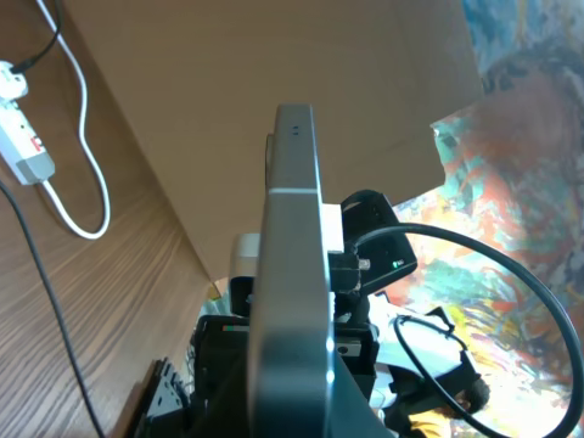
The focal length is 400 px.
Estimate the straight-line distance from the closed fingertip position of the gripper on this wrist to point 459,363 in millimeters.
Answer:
426

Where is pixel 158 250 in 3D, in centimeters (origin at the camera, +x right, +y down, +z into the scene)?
(-27.5, 6.4, 81.1)

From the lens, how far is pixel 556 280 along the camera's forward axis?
8.768 feet

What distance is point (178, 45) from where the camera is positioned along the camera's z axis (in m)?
0.845

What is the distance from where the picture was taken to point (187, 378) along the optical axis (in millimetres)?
732

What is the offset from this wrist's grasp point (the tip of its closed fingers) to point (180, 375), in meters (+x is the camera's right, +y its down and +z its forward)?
(-0.199, 0.247, 0.610)

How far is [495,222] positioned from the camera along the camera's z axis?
2.523 m

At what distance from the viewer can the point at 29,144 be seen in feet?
1.671

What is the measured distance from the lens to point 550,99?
7.533 ft

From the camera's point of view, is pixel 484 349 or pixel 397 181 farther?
pixel 484 349

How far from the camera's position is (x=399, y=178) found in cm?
96.1

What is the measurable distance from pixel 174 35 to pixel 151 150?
0.843ft

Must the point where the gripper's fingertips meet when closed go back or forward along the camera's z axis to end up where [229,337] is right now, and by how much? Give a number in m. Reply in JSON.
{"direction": "forward", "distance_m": 0.113}

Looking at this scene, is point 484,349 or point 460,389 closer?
point 460,389

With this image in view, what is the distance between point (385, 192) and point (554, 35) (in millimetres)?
1977

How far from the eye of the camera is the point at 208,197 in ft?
3.172

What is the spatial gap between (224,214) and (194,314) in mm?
257

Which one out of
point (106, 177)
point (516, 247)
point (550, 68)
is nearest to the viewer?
point (106, 177)

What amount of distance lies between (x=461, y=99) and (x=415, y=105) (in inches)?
4.26

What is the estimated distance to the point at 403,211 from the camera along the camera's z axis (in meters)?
2.482

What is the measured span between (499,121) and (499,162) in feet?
0.817

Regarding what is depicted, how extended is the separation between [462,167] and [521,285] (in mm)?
985

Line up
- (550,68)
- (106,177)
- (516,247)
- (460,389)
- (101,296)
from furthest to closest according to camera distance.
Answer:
(516,247)
(550,68)
(106,177)
(101,296)
(460,389)

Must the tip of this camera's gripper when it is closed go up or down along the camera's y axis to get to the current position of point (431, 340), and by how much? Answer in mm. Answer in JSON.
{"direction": "down", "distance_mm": 97}

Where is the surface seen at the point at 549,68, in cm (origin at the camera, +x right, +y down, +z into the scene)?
(147.0, -86.0, 224.2)

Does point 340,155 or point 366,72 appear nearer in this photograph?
point 366,72

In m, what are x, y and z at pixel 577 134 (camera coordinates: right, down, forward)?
(1.717, -0.510, 2.362)
